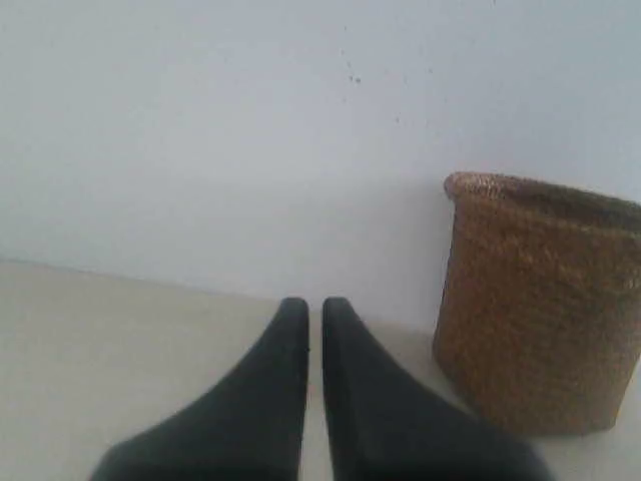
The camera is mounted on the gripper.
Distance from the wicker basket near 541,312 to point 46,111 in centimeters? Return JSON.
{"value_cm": 60.9}

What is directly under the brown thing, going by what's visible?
The brown thing is sitting on a pale, light-coloured flat surface.

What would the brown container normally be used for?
It is normally used for holding or storing loose items.

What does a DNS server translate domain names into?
IP addresses

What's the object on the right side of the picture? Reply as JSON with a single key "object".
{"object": "brown woven basket"}

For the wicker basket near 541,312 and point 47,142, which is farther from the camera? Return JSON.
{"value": "point 47,142"}

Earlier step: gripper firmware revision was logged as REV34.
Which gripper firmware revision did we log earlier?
The logged gripper firmware revision was REV34.

